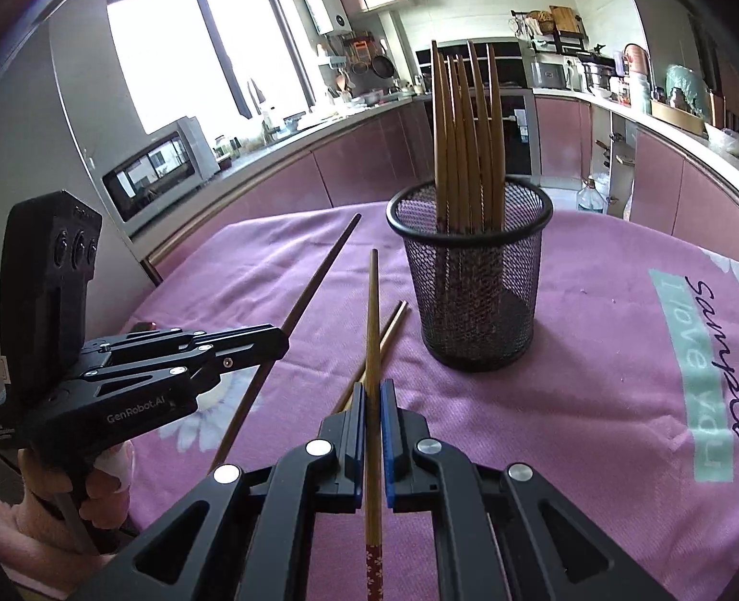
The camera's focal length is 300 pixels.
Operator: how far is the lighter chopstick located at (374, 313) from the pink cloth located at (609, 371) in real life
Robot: 15.1 cm
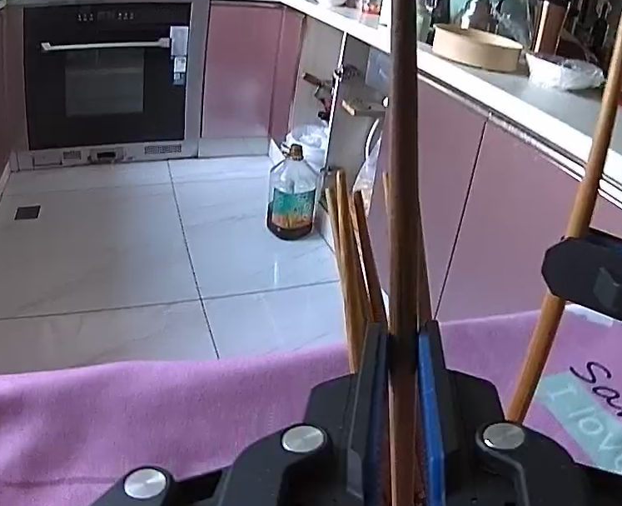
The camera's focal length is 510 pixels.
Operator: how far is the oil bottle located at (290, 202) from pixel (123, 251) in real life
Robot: 60.2 cm
